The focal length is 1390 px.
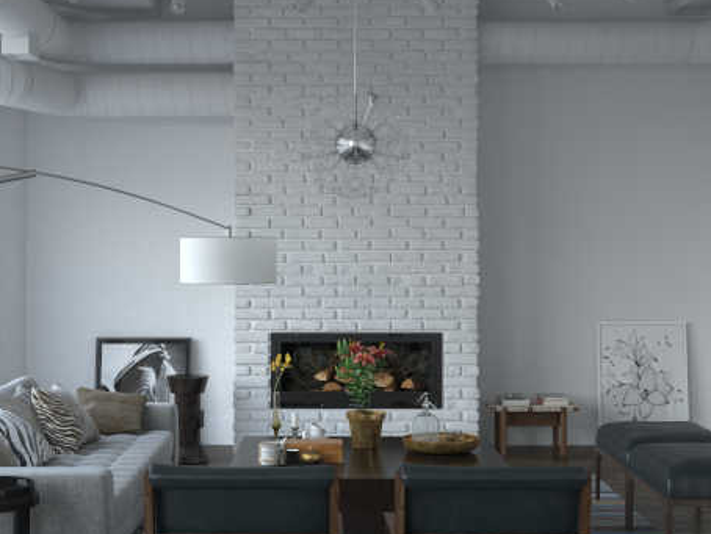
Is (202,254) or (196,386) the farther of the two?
(196,386)

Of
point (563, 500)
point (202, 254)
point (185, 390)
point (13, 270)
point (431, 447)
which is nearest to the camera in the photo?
point (563, 500)

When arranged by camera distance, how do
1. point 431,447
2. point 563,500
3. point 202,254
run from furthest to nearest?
point 431,447 > point 202,254 > point 563,500

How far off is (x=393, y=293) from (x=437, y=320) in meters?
0.35

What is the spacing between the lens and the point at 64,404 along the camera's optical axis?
696 centimetres

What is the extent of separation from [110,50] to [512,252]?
3.19 m

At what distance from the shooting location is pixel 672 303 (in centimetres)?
1004

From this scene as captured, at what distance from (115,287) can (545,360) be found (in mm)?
3141

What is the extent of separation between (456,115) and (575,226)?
1310 millimetres

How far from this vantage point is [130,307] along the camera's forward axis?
997cm

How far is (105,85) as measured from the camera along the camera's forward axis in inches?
373

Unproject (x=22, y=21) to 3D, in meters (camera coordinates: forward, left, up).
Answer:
(8.03, 1.95, 1.44)

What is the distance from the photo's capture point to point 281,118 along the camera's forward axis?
30.8 feet

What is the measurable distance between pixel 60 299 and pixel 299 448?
3919 mm

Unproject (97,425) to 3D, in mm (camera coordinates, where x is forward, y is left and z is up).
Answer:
(7592, 1408, -862)

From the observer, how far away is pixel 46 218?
32.7ft

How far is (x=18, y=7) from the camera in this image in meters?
7.79

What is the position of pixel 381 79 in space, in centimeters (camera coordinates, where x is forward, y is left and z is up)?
(938, -17, 128)

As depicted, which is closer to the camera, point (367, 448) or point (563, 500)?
point (563, 500)

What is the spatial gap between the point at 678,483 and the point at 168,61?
4949mm

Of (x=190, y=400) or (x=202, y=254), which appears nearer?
(x=202, y=254)

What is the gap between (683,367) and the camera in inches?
393

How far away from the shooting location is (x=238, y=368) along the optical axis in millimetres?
9395
